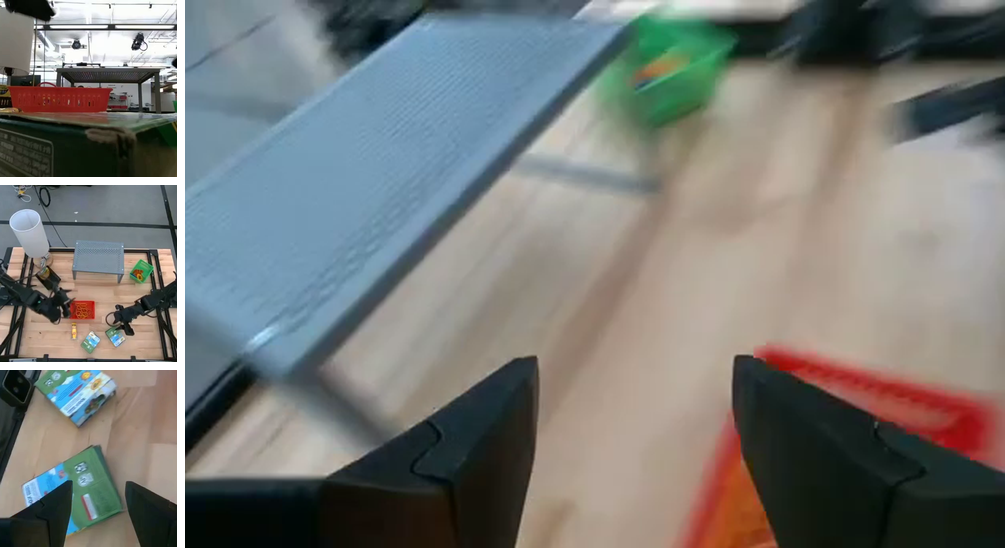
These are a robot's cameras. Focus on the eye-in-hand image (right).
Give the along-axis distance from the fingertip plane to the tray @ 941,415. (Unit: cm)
11.8 cm in the pointing direction.

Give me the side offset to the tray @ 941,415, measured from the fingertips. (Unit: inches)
Approximately 6.3 in right.

